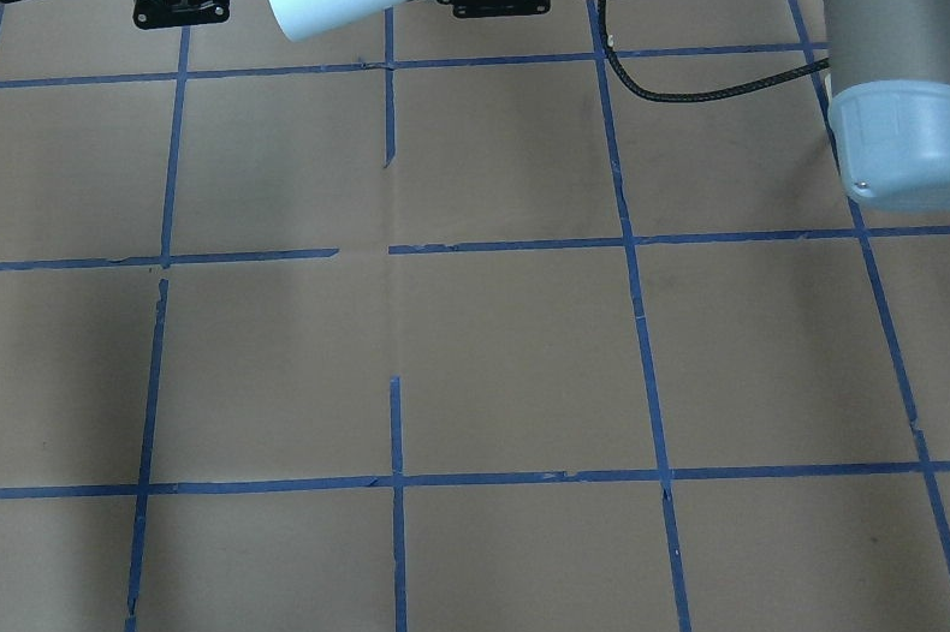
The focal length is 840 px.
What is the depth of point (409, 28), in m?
1.000
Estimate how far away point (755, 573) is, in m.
0.738
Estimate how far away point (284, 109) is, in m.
0.970
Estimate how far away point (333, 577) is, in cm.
75.6
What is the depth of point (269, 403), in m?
0.828
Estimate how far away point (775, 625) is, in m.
0.721
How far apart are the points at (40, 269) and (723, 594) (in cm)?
74.0
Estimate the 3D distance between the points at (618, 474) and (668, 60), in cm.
48.0
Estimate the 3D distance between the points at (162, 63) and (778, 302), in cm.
73.1
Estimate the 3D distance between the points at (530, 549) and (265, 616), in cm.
24.4
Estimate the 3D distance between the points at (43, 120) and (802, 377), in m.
0.863
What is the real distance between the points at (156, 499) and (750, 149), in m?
0.713
